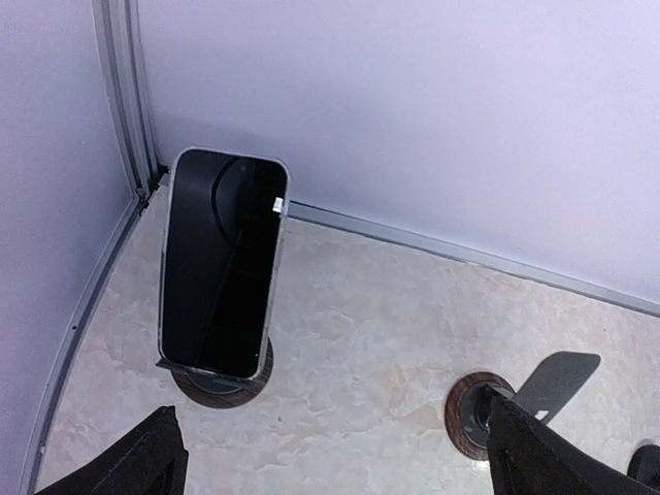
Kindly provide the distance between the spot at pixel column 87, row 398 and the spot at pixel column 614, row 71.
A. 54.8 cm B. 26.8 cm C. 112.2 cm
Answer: A.
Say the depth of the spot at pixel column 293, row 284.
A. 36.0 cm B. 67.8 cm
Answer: A.
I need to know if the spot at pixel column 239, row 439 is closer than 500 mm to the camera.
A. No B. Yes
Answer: B.
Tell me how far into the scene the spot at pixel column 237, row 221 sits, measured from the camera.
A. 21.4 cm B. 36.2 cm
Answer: A.
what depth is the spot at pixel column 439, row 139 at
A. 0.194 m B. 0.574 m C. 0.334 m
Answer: C.
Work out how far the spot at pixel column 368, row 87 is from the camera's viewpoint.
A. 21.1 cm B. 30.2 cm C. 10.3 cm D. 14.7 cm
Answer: B.
